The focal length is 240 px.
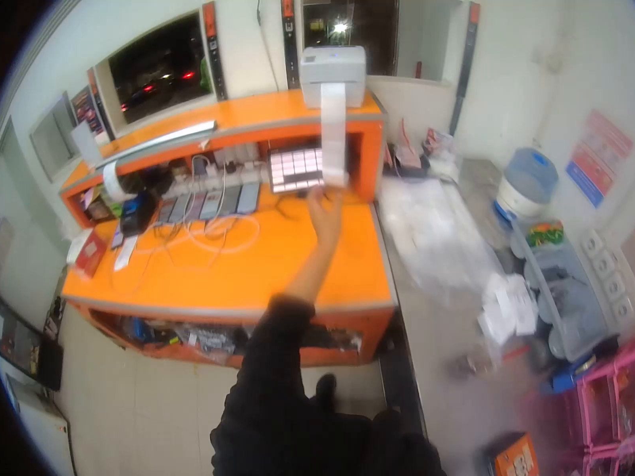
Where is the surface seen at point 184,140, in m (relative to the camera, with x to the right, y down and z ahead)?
(-0.413, -0.292, 0.619)

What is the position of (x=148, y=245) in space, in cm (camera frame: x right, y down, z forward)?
(-65.4, 2.7, 76.6)

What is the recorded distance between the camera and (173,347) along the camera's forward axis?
1240 mm

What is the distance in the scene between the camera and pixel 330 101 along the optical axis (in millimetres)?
561

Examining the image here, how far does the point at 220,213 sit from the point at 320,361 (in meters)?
0.890

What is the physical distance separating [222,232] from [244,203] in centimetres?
14.5

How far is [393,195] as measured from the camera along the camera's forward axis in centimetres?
79.6

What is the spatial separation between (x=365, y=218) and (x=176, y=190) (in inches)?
31.76

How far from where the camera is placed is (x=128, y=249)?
0.765 meters

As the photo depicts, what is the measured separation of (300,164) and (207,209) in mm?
388

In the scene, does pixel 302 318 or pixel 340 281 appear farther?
pixel 340 281

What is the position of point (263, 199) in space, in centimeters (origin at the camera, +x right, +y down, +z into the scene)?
(-19.5, -13.6, 85.9)

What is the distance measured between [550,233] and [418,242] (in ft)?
1.602

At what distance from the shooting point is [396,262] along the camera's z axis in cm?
65.6

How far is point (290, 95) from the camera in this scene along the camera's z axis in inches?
31.89

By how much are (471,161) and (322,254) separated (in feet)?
2.808

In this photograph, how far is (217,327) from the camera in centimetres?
118.7

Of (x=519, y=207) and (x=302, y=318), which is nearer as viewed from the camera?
(x=302, y=318)

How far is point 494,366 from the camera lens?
1.180 feet

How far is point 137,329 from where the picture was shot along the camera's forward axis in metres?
1.241
